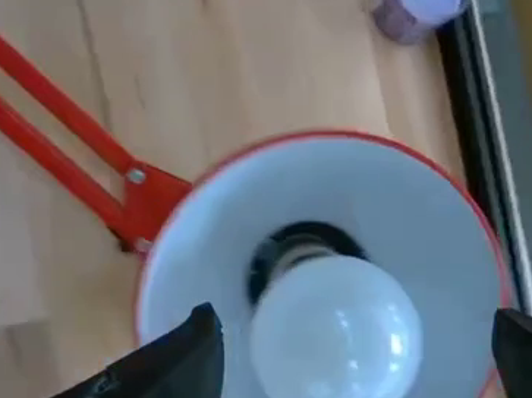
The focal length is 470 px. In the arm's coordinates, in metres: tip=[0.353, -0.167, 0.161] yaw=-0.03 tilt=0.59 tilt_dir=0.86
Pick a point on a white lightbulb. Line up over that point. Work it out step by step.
White lightbulb: at (336, 346)
Going straight down, the gripper lands at: (291, 318)
Gap right in the picture ~ 0.013 m
Gap up in the picture ~ -0.009 m
Picture right, in the arm's axes = (cos(yaw), sin(yaw)) = (cos(-0.03), sin(-0.03)) = (1.000, -0.030)
Picture up, in the arm's axes = (-sin(yaw), cos(yaw)) = (0.030, 1.000)
Move = gap right * picture right + gap up * picture up = 0.013 * (1.000, -0.030) + (-0.009) * (0.030, 1.000) = (0.013, -0.009) m
New position = tip + move = (0.353, -0.167) + (0.013, -0.009) = (0.366, -0.176) m
Length of the move = sqrt(0.013**2 + (-0.009)**2) = 0.016 m
Lined up before the move (within 0.02 m)? 0.016 < 0.02, so yes
